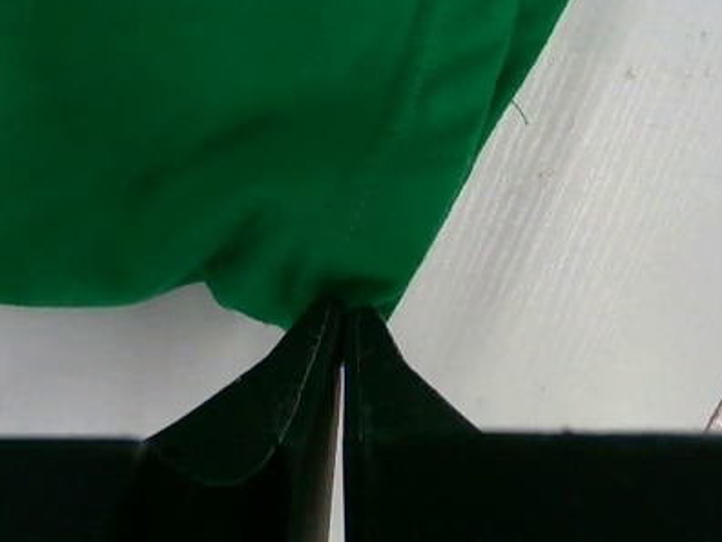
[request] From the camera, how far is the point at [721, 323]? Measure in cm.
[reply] 24.4 cm
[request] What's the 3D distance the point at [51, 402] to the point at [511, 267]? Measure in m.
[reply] 0.122 m
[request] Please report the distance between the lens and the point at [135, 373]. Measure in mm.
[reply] 172 mm
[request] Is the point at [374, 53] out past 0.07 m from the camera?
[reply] yes
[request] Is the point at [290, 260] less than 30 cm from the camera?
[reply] yes
